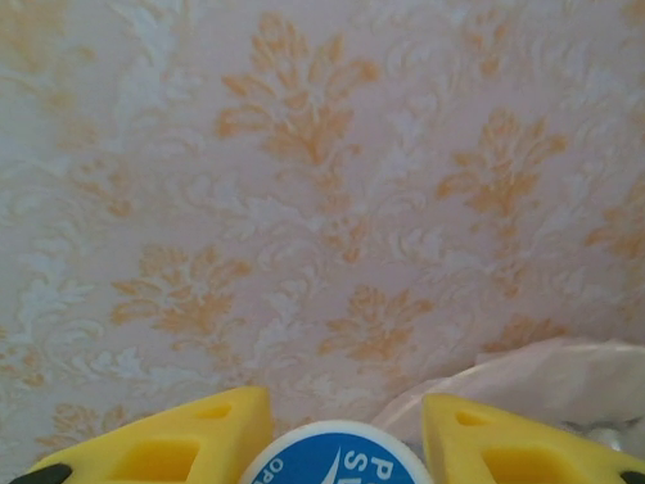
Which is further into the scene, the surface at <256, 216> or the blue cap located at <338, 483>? the surface at <256, 216>
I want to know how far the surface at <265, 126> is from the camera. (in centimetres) 17.4 centimetres
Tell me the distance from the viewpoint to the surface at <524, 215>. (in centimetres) 22.6 centimetres
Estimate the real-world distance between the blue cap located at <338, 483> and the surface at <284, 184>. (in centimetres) 13.5 centimetres
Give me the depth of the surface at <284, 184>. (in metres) 0.189 metres
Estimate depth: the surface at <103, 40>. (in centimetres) 14.8 centimetres
